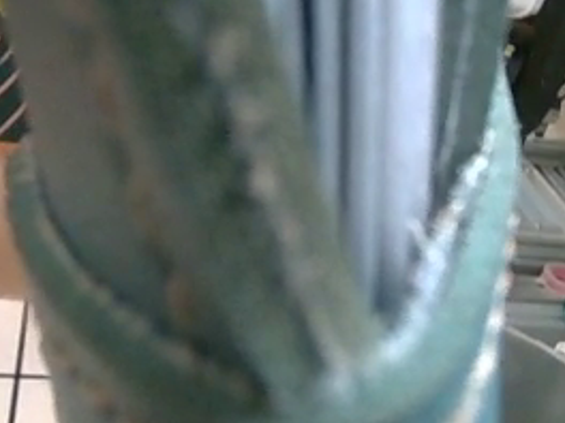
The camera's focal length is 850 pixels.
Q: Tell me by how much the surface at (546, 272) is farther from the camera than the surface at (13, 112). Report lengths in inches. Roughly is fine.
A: roughly 9 inches
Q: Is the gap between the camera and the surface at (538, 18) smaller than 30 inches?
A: yes
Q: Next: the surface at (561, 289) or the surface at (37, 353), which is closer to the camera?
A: the surface at (37, 353)
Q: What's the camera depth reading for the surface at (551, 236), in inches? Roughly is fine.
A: roughly 40 inches
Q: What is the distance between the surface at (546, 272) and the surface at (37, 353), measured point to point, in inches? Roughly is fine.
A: roughly 21 inches
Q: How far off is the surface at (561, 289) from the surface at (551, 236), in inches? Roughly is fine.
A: roughly 5 inches
